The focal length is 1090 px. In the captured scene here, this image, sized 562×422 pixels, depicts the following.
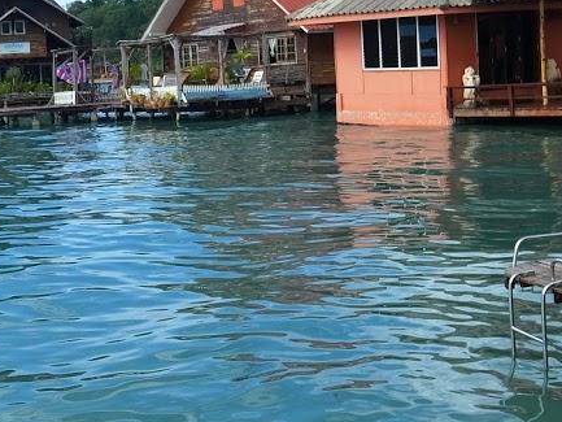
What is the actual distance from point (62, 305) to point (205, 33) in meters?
37.7

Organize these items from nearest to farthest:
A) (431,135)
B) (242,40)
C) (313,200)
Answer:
(313,200), (431,135), (242,40)

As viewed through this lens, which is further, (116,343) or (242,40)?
(242,40)

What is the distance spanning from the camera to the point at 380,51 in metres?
33.5

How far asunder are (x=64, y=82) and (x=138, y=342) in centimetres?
4702

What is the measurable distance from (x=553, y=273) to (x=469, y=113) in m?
22.6

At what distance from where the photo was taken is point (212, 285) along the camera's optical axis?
11.8 m

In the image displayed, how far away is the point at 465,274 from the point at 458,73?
66.8 ft

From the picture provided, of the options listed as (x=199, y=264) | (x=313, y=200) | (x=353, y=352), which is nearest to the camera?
(x=353, y=352)

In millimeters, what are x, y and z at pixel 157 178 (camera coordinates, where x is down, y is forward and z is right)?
(-677, 22827, -2586)

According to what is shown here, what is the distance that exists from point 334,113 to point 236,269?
96.9 feet

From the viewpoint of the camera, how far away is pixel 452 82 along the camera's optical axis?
3144 centimetres

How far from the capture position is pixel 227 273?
40.5ft

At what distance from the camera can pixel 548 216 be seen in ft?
51.4

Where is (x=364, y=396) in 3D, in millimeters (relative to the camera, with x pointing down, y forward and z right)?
(1308, 7967, 574)

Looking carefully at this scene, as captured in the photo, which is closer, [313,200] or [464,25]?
[313,200]

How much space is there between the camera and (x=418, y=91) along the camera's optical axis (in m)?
32.3

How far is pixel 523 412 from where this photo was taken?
762 cm

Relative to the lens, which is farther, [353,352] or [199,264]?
[199,264]

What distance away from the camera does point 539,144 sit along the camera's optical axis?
25.5m

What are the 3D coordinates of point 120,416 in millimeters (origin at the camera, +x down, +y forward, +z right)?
(1432, 7655, -1126)

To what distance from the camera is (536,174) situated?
20.2 metres

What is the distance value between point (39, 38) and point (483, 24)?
34004 millimetres
